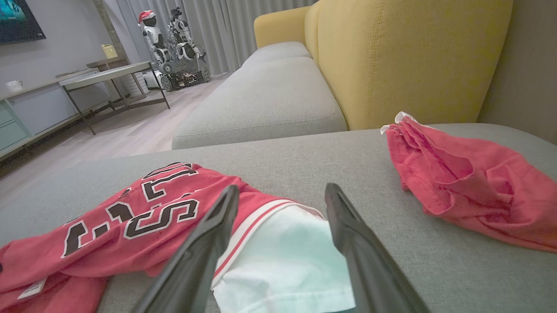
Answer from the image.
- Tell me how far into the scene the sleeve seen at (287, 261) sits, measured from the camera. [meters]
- 0.192m
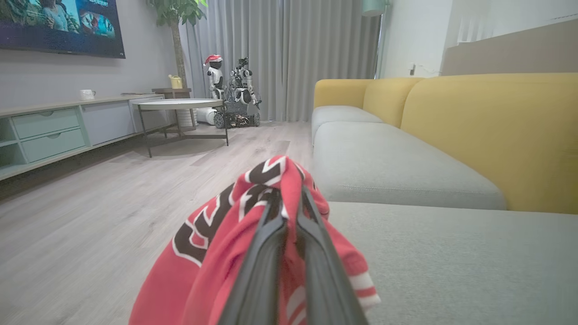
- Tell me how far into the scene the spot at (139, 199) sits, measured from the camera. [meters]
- 1.255m
